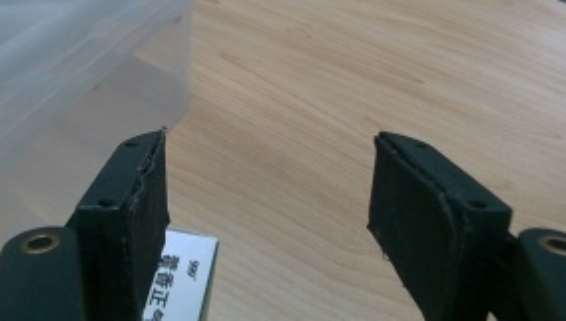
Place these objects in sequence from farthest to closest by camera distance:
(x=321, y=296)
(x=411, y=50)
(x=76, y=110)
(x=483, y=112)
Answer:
(x=411, y=50)
(x=483, y=112)
(x=321, y=296)
(x=76, y=110)

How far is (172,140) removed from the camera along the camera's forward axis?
269 millimetres

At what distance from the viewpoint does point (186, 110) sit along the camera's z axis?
0.926ft

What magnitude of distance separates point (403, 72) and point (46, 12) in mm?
262

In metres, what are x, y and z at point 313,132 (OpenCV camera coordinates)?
(0.020, -0.019, 0.291)

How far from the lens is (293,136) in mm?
287

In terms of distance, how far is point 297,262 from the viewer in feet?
0.783

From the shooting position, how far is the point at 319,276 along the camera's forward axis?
0.776 feet

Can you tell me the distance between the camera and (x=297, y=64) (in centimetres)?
32.6

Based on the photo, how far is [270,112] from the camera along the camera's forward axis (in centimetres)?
29.5

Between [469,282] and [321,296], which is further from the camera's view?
[321,296]

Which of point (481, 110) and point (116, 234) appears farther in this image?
point (481, 110)

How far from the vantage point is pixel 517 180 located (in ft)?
0.967

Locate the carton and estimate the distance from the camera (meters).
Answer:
[160,320], 0.122 meters

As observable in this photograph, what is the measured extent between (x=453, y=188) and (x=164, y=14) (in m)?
0.160

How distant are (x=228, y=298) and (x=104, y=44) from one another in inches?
5.36

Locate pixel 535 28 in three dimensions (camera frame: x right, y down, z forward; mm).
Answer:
(217, -115, 395)

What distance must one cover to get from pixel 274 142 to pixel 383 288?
0.350 feet
